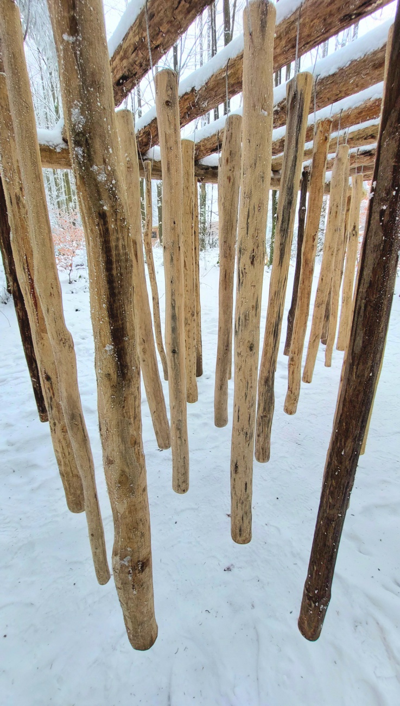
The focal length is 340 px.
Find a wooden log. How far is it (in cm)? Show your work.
Position in the image: (172, 274)
Edges: (169, 69), (179, 489)
Apparent size = sqrt((179 - 169)^2 + (489 - 69)^2) = 420 px
Actual size ≈ 178.0 cm
Depth = focal length * actual size / apparent size = 340 * 178.0 / 420 = 144.1 cm
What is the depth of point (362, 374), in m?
0.872
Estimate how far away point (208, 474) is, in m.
1.716
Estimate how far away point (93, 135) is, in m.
0.758
